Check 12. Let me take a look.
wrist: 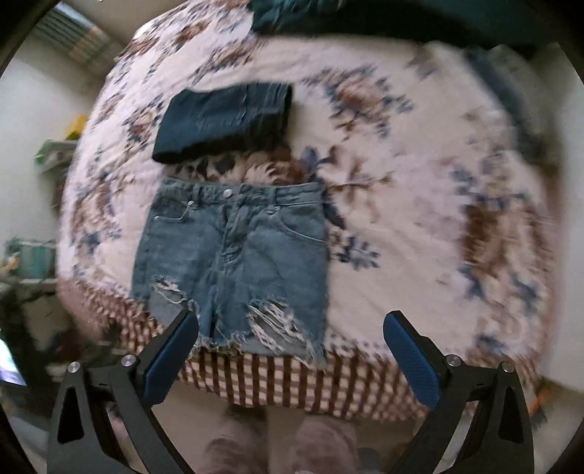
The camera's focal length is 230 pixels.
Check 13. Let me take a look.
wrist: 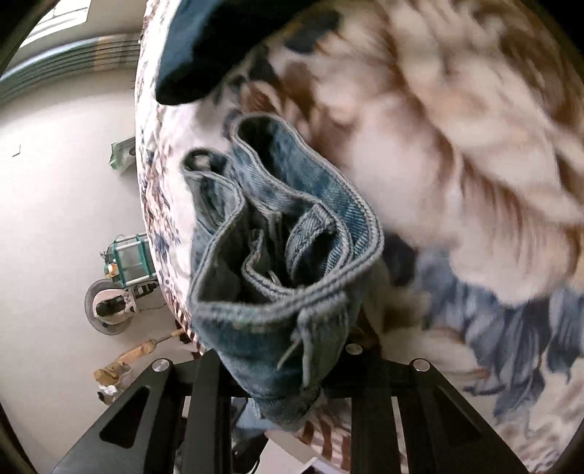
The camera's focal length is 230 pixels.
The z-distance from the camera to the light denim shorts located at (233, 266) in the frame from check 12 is 36.2 cm.
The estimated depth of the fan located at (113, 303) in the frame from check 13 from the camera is 130.7 cm.
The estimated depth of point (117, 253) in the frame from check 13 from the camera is 119.2 cm.
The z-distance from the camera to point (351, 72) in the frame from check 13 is 10.5 cm.
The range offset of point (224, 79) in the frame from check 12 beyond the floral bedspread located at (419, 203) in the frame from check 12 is 10.4 cm.
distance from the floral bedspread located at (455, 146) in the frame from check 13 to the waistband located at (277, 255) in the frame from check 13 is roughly 10.5 cm
